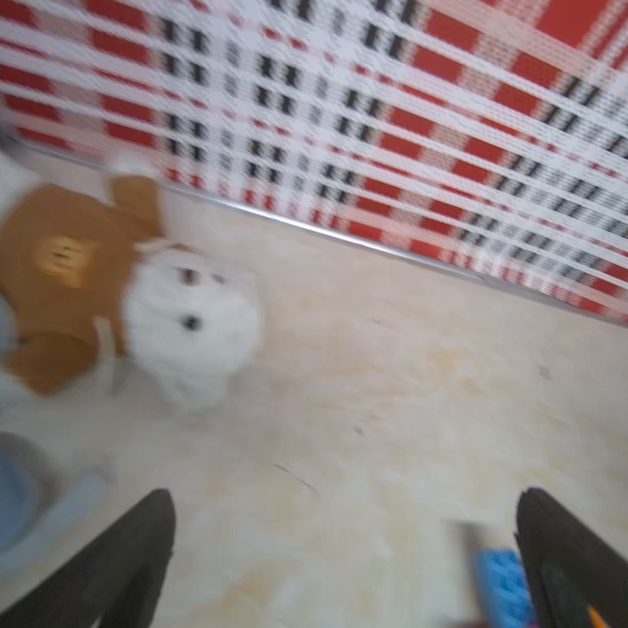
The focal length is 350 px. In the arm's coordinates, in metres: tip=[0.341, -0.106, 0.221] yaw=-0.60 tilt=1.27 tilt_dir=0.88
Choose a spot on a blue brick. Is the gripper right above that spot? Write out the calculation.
Blue brick: at (502, 584)
Going straight down, the gripper lands at: (257, 618)
Gap right in the image ≈ 0.183 m
Gap up in the image ≈ 0.020 m
Image right, in the arm's axes = (cos(yaw), sin(yaw)) = (cos(-0.60), sin(-0.60)) = (0.825, -0.565)
Image up, in the arm's axes = (-sin(yaw), cos(yaw)) = (0.565, 0.825)
Move = gap right × image right + gap up × image up = 0.183 × (0.825, -0.565) + 0.020 × (0.565, 0.825) = (0.162, -0.087) m
New position = tip + move = (0.341, -0.106) + (0.162, -0.087) = (0.503, -0.193) m
Distance to move = √(0.162² + (-0.087)²) = 0.184 m
Lined up (within 0.02 m)? 0.184 ≥ 0.02, so no
